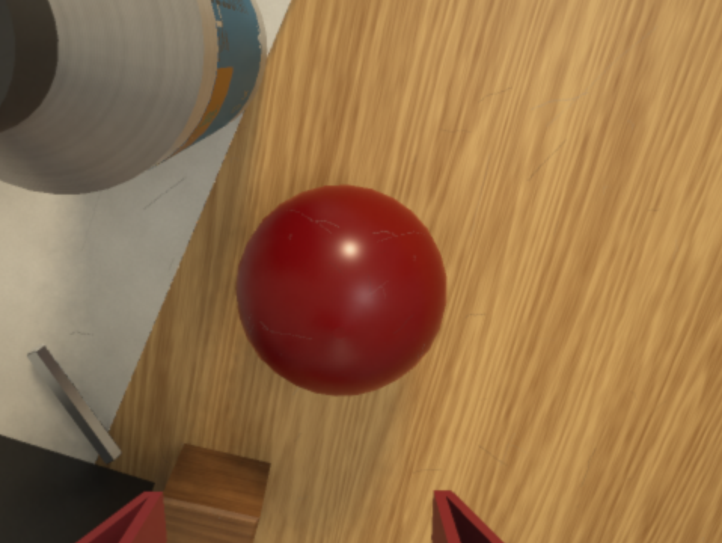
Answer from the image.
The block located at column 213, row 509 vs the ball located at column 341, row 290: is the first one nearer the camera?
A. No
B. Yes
A.
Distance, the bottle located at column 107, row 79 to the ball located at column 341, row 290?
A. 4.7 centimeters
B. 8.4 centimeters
B.
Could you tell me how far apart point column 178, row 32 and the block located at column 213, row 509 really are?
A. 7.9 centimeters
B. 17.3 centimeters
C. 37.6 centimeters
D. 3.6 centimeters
B.
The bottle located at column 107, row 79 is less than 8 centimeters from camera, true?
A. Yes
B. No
B.
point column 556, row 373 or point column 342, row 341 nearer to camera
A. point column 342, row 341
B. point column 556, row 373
A.
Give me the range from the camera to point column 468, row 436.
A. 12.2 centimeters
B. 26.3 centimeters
B.
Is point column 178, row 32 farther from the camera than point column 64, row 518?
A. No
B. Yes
A.
